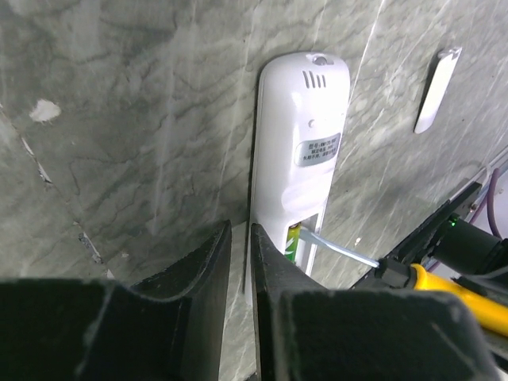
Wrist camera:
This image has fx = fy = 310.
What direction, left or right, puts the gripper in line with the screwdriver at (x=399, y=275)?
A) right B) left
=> A
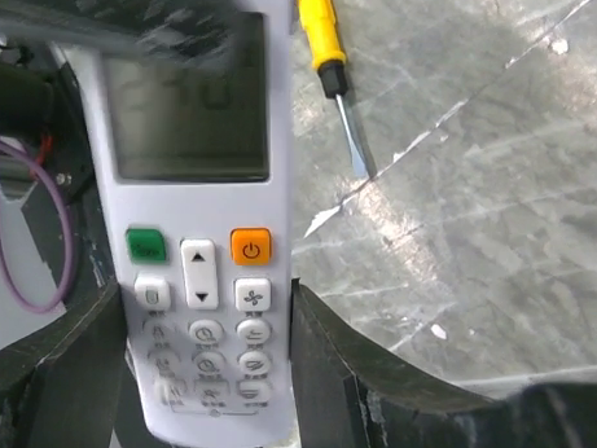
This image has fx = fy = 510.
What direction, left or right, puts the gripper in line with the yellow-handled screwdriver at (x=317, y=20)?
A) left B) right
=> B
